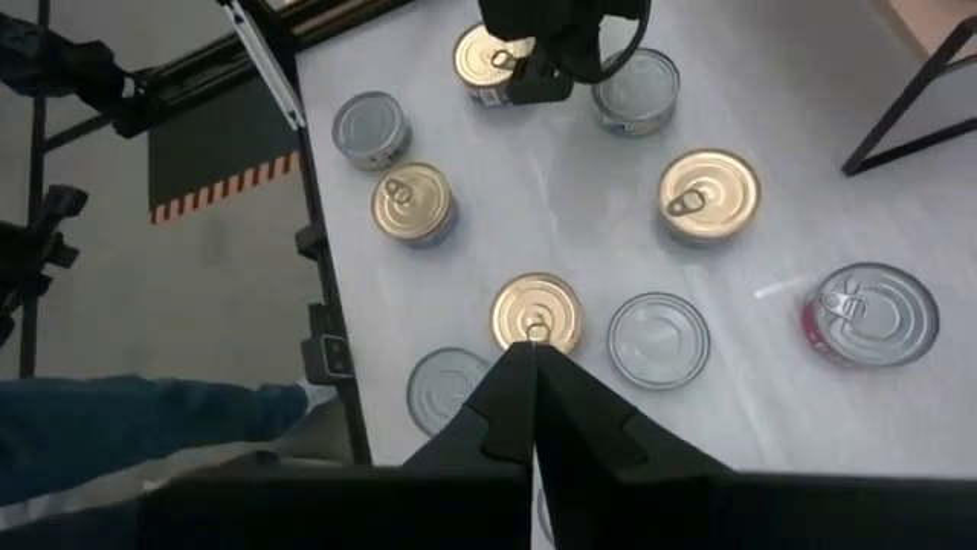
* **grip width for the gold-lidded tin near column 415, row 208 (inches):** 3.3
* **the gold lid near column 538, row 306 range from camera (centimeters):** 45.8
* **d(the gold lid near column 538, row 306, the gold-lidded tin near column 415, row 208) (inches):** 6.5
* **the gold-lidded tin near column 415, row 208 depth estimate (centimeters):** 51.2
